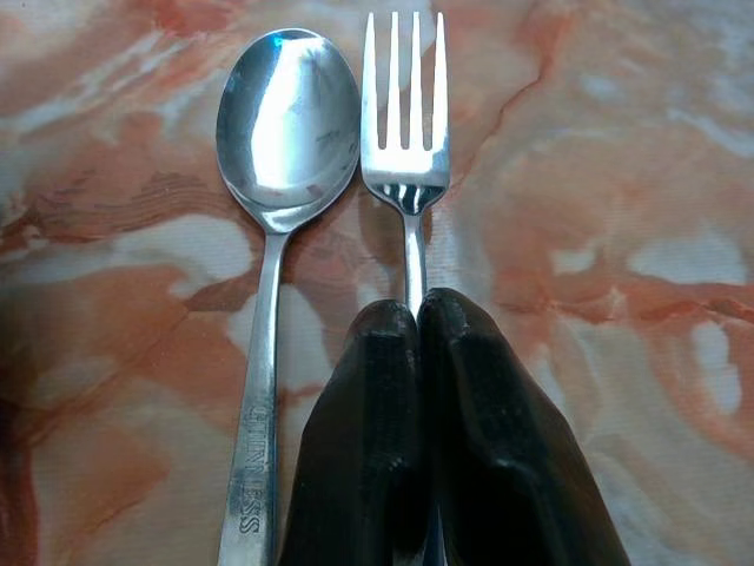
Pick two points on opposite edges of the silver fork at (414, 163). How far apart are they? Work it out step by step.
Real size ≈ 2.5 cm
Opposite edges: (361, 163), (449, 163)
Size in the image = 449 - 361 = 88 px
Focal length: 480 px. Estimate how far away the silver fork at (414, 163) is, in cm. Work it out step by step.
Depth = focal length × real size / size in the image = 480 × 2.5 / 88 = 13.6 cm
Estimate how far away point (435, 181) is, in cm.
13.5
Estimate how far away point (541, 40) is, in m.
0.173
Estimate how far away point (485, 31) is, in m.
0.173
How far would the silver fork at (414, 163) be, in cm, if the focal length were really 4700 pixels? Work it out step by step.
Depth = focal length × real size / size in the image = 4700 × 2.5 / 88 = 133.5 cm
